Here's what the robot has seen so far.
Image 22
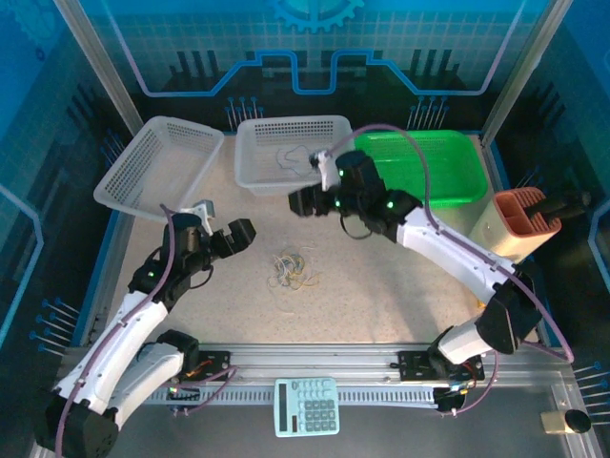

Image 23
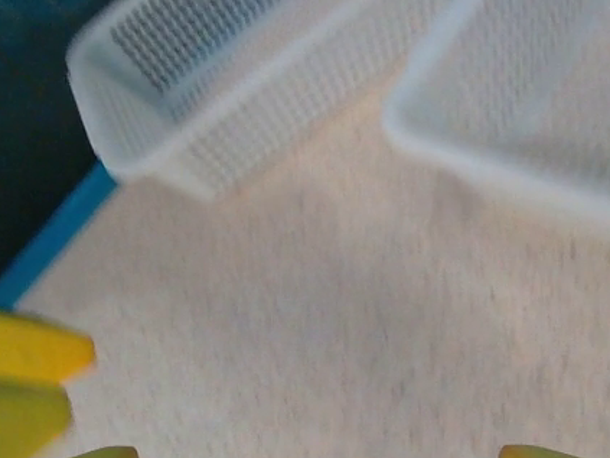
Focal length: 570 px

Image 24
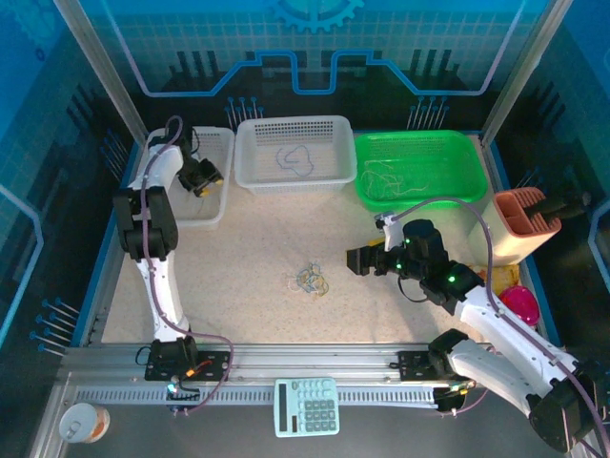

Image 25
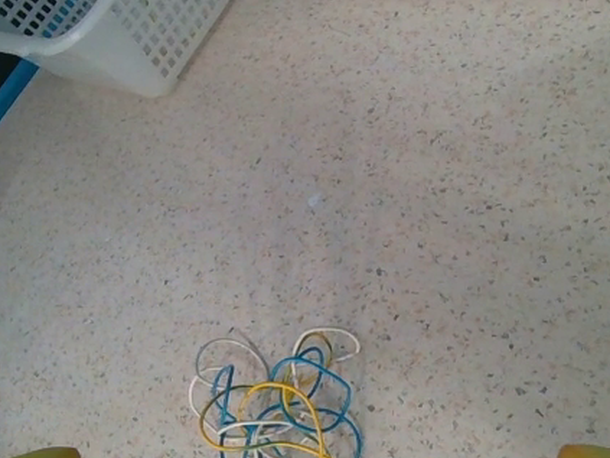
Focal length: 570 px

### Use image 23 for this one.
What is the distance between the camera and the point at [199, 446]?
15.8 in

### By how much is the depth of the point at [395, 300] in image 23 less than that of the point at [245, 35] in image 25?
3.3 in

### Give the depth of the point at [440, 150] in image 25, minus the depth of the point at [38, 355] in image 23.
2.5 in

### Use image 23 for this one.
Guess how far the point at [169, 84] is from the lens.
25.5 in

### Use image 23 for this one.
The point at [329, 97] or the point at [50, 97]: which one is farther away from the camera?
the point at [50, 97]

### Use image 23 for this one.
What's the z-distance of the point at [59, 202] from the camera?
26.0 in

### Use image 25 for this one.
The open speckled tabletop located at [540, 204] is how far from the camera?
11.2 in

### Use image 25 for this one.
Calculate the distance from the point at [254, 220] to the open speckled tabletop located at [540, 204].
6.9 in

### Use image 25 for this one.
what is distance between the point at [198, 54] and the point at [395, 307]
12.5 in

